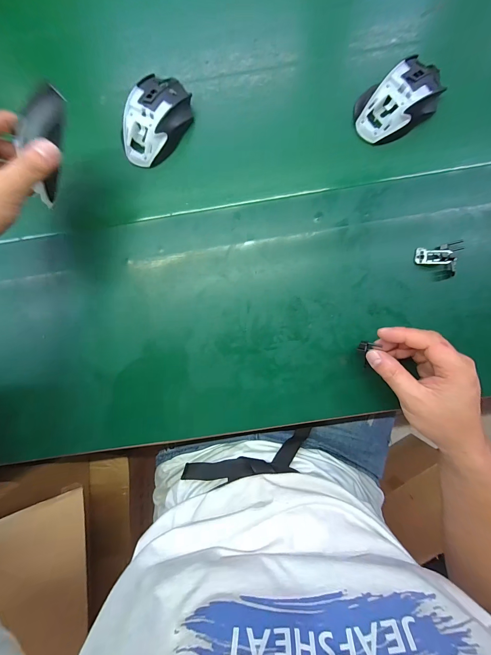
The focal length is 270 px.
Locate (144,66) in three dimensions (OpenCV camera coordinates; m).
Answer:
(-0.270, -0.697, 0.716)

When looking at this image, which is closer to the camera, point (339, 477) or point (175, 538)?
point (175, 538)

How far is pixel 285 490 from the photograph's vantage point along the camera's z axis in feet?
1.05

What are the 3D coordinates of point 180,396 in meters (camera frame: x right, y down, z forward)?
(-0.089, 0.094, 0.366)

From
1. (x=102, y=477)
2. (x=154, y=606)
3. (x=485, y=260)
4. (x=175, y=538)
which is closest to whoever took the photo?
(x=154, y=606)

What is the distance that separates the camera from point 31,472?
0.43m

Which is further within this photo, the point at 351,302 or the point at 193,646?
the point at 351,302

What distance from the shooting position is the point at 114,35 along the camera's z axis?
25.95 inches

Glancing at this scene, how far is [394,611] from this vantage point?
219 mm

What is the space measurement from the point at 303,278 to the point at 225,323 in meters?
0.12

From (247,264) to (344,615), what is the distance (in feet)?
1.18

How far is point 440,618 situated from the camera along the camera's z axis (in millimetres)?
215

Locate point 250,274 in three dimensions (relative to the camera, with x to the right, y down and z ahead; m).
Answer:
(0.006, -0.072, 0.360)

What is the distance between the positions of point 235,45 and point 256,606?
0.63m

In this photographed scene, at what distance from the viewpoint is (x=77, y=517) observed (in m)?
0.36

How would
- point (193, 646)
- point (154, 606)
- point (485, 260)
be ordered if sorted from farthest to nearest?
point (485, 260) → point (154, 606) → point (193, 646)

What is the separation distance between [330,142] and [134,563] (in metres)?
0.54

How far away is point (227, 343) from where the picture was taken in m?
0.36

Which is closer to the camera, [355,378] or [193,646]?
[193,646]

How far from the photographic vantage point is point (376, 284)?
1.170ft

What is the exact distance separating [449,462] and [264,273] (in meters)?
0.31

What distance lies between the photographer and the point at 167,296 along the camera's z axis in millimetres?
361

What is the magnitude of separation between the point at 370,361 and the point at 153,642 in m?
0.31
